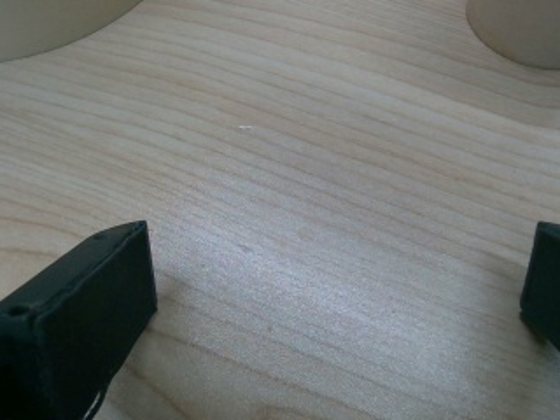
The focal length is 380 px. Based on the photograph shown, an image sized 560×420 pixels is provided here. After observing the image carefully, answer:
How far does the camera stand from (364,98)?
0.128 metres

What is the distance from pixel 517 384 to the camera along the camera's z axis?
88 mm

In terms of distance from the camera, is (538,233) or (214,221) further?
(214,221)

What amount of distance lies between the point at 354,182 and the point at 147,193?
0.204 feet

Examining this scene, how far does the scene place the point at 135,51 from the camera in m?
0.144

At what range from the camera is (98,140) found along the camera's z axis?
0.416ft

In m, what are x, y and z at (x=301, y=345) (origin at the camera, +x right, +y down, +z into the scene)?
(0.006, 0.034, 0.095)

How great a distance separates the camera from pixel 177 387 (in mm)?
93

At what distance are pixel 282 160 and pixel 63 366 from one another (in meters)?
0.079

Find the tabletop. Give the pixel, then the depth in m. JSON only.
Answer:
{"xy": [328, 175], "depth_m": 0.115}

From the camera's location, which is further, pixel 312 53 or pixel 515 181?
pixel 312 53

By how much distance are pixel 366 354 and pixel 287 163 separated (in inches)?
2.34

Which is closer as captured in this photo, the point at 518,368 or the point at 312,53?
the point at 518,368

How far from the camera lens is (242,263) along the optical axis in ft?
0.346

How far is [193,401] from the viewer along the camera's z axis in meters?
0.092

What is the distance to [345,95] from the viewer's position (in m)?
0.129

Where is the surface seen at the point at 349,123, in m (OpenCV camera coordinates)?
(0.023, -0.028, 0.123)

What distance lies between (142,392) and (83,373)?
0.115ft
